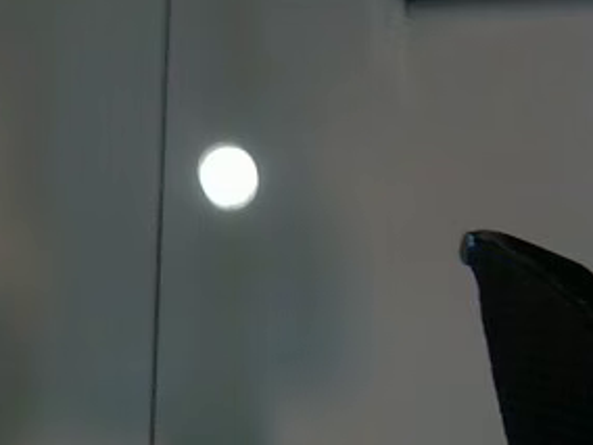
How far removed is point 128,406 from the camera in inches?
27.76

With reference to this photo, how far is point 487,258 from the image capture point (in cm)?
11.9

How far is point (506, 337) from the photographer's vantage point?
113 millimetres

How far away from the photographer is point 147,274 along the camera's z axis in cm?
71.9

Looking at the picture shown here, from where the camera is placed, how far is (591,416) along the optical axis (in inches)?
3.65

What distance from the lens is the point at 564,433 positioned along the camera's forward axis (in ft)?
0.323

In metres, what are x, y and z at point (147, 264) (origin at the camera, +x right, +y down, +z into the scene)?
(-0.129, 0.036, 0.720)

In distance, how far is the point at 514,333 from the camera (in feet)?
0.363

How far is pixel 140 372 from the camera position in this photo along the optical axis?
70.8 cm

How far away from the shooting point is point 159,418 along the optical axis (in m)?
0.703
